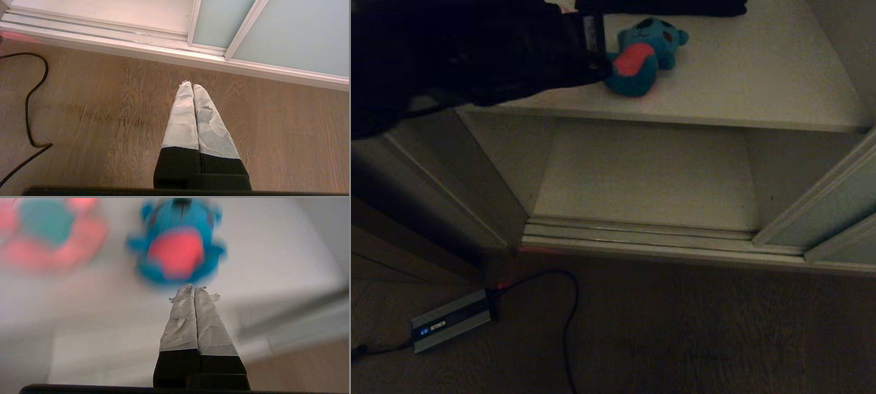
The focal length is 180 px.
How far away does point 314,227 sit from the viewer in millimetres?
501

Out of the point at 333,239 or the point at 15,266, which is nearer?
the point at 15,266

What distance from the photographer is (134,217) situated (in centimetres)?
33.6

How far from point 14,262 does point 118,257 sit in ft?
0.474

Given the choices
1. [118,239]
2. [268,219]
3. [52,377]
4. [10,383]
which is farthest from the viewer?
[52,377]

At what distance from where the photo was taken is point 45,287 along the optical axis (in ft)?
0.828

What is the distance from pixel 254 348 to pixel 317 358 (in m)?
0.447

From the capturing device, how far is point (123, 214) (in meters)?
0.321

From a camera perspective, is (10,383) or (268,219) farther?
(268,219)

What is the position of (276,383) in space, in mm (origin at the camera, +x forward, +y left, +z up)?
(898, -520, -435)

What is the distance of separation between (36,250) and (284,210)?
596mm

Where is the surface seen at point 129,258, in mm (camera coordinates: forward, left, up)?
(306, 75, 68)

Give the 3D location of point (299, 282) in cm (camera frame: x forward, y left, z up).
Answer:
(39.3, -27.9, 3.5)

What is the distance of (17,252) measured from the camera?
0.867 ft

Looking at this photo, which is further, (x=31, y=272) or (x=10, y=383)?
(x=10, y=383)

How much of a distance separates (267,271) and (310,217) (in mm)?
297

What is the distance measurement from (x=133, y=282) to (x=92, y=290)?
6.1 centimetres

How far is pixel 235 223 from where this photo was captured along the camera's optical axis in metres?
0.419

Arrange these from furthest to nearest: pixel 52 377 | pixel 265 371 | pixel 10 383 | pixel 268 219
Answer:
pixel 265 371 > pixel 52 377 > pixel 268 219 > pixel 10 383

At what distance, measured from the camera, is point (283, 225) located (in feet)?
1.535

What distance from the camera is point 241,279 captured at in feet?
1.166

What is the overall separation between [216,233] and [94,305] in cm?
29.1

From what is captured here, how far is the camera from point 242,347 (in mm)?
855
